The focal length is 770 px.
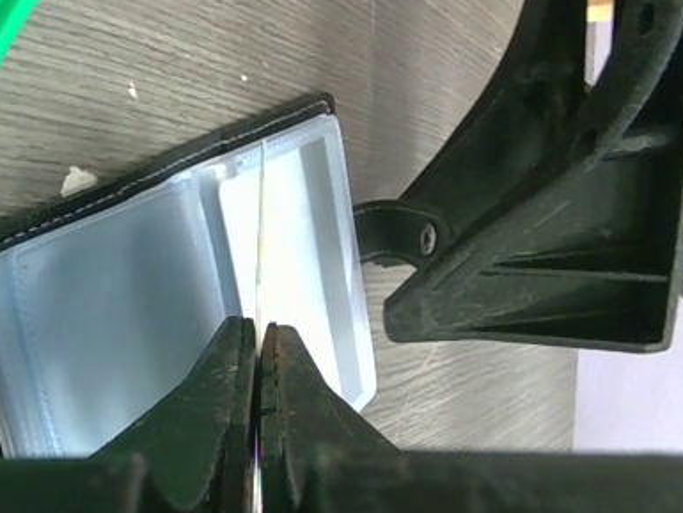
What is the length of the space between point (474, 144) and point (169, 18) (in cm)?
11.9

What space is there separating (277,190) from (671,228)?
0.10m

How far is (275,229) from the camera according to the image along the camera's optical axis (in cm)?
20.6

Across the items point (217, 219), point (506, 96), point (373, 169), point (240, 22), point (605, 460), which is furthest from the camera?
point (373, 169)

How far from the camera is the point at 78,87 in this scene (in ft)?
0.52

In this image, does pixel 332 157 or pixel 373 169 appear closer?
pixel 332 157

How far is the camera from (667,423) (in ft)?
2.01

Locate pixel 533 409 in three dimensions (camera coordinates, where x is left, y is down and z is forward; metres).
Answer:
(-0.120, 0.097, 0.501)

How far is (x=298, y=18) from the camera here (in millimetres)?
234

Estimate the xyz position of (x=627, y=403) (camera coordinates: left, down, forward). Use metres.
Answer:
(-0.222, 0.115, 0.625)

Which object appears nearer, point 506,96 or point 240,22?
point 240,22

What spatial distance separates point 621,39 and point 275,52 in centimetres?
9.3

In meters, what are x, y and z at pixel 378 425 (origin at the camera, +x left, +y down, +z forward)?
(-0.014, 0.065, 0.299)

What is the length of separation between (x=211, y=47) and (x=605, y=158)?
107 mm

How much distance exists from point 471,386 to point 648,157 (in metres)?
0.20

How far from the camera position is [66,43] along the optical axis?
0.15 metres

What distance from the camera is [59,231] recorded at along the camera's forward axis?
0.14 metres

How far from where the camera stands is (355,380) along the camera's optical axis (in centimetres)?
24.6

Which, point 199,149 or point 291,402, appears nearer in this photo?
point 291,402

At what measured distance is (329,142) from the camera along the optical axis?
0.23m

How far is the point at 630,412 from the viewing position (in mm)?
624

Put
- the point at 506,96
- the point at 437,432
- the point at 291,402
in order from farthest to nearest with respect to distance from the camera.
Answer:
the point at 437,432, the point at 506,96, the point at 291,402

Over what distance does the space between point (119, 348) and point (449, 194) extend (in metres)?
0.14
